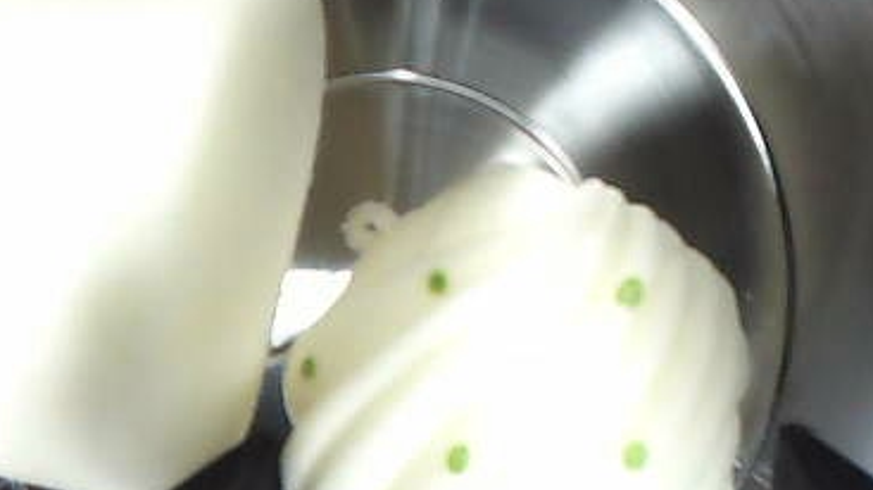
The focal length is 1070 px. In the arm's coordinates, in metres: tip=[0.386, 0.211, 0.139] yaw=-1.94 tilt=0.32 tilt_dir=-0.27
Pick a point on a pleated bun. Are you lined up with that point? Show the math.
Pleated bun: pixel (519, 474)
Spot straight below the gripper: (534, 466)
Gap right in the picture ≈ -0.001 m
Gap up in the picture ≈ 0.004 m
Picture right, in the arm's axes = (cos(yaw), sin(yaw)) = (cos(-1.94), sin(-1.94)) = (-0.361, -0.933)
Picture up, in the arm's axes = (-sin(yaw), cos(yaw)) = (0.933, -0.361)
Move = gap right × picture right + gap up × picture up = -0.001 × (-0.361, -0.933) + 0.004 × (0.933, -0.361) = (0.004, -0.001) m
Target = tip + move = (0.386, 0.211) + (0.004, -0.001) = (0.390, 0.210) m
Length of the move = √(0.004² + (-0.001)²) = 0.004 m
Lined up (within 0.02 m)? 0.004 < 0.02, so yes
